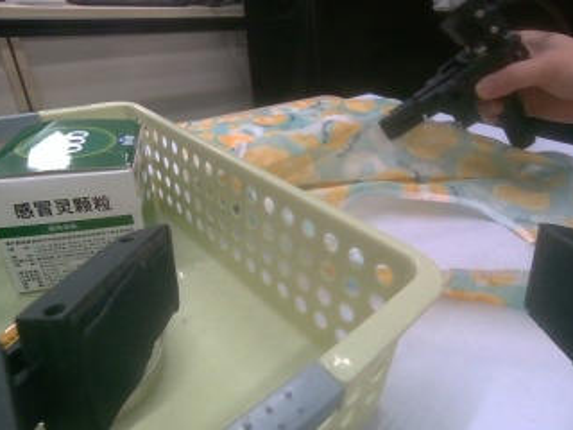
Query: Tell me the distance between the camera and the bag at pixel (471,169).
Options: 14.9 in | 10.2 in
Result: 14.9 in
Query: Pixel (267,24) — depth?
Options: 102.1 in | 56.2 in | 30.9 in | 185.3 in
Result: 56.2 in
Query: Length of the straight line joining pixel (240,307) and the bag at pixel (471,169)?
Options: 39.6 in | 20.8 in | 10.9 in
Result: 10.9 in
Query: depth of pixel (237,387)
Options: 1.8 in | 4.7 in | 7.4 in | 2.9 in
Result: 7.4 in
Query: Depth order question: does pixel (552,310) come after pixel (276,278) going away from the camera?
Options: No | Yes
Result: No
